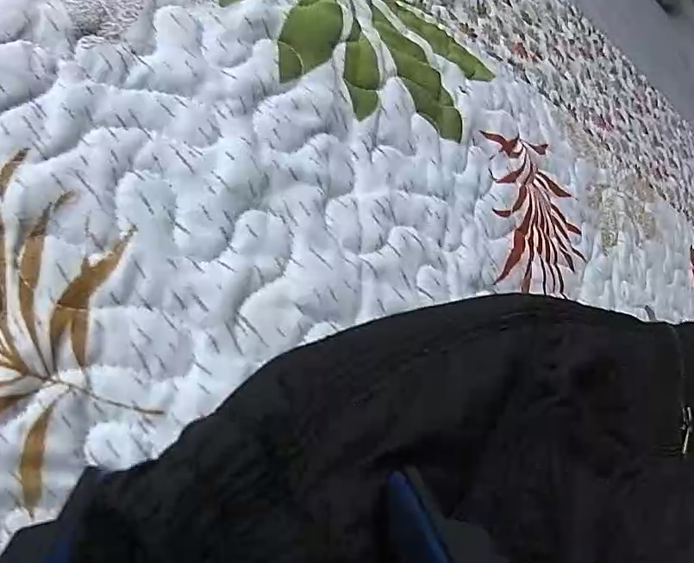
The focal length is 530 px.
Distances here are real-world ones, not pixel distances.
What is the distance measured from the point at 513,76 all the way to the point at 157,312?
20.7 cm

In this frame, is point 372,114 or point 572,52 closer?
point 372,114

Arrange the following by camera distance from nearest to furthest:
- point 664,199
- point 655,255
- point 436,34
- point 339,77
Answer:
point 339,77, point 436,34, point 655,255, point 664,199

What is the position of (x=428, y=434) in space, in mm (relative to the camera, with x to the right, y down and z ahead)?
(21, 38, 130)

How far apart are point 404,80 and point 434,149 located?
2.7cm

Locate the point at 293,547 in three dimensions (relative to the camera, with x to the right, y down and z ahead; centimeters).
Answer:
(-1.0, 5.7, 10.4)

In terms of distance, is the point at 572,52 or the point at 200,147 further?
the point at 572,52

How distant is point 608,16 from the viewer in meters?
0.41

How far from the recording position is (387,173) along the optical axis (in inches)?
6.41

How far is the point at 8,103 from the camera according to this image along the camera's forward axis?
0.10 meters

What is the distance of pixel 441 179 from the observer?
175mm

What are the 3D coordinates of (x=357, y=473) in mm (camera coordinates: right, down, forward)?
(3, 44, 117)

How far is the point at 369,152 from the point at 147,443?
4.14 inches

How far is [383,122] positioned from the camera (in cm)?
16.6

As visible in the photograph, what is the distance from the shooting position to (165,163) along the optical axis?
0.13 metres

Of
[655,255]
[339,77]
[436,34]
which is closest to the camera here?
[339,77]

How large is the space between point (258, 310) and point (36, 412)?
60 millimetres

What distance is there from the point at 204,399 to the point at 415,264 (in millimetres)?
77

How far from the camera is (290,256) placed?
142 mm

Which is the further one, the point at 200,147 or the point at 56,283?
the point at 200,147

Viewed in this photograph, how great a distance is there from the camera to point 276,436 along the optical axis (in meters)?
0.11

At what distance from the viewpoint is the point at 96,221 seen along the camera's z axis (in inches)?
4.46

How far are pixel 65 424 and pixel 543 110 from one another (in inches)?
9.88
